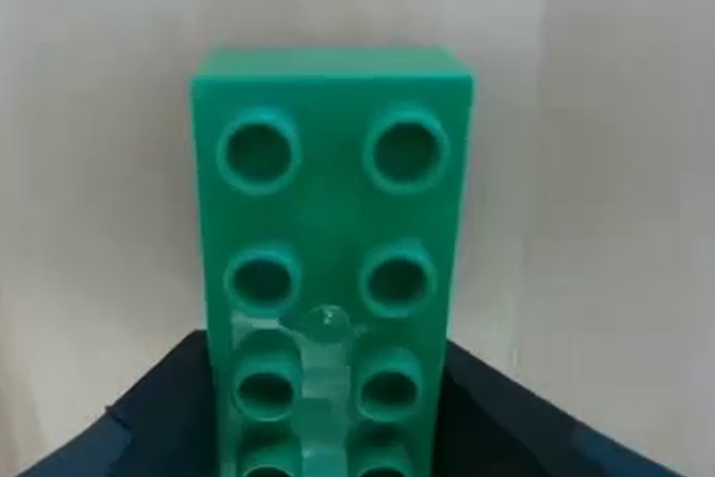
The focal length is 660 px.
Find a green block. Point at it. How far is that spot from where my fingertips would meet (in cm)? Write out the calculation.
Where the fingertips would meet: pixel (327, 365), depth ~ 11.0 cm
Green block: pixel (330, 126), depth ~ 7.3 cm
Ahead = object depth - fingertip depth = 7.3 - 11.0 = -3.7 cm
Right of the fingertips ~ -0.3 cm
Down from the fingertips ~ -3.3 cm
Straight-line distance = sqrt(ahead**2 + right**2 + down**2) = sqrt((-3.7)**2 + (-0.3)**2 + (-3.3)**2) = 5.0 cm
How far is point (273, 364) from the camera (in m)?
0.081
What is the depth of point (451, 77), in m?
0.071
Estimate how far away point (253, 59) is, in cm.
8.2
